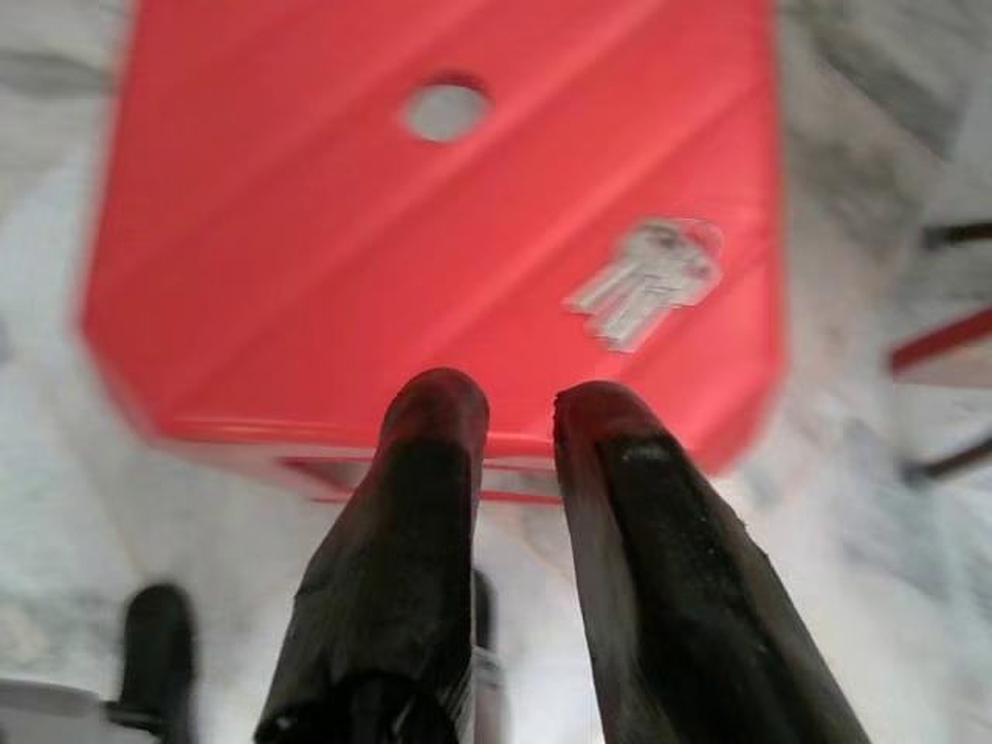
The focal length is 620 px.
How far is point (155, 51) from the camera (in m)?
0.244
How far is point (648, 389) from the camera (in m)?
0.217
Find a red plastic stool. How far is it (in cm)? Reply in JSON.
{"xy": [304, 248], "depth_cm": 22.8}
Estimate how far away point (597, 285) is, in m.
0.222
